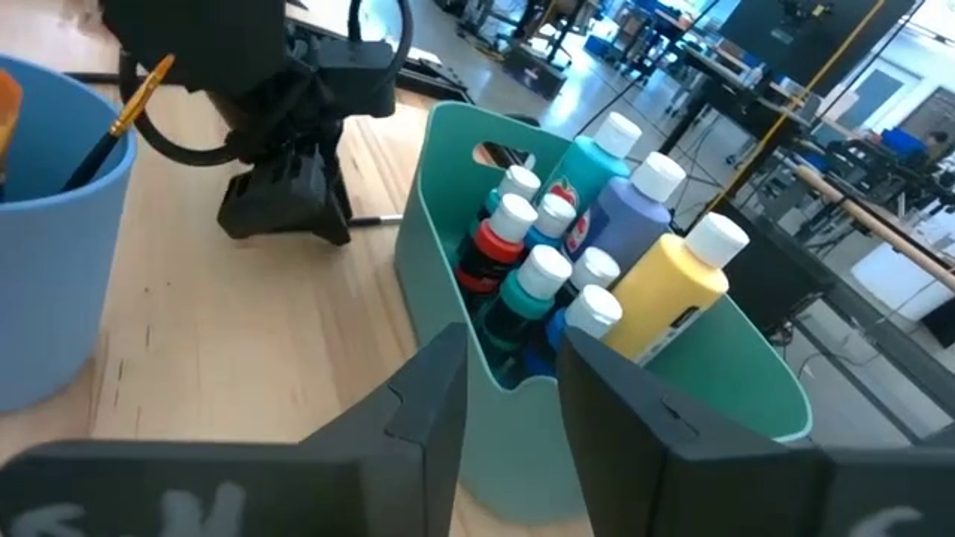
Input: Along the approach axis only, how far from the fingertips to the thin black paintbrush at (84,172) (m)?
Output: approximately 0.077 metres
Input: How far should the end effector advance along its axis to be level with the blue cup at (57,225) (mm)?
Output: approximately 42 millimetres
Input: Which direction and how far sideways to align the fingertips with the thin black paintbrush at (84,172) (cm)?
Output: left: 15.1 centimetres
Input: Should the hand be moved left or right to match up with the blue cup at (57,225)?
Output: left
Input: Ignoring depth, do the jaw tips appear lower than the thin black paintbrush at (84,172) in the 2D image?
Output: yes
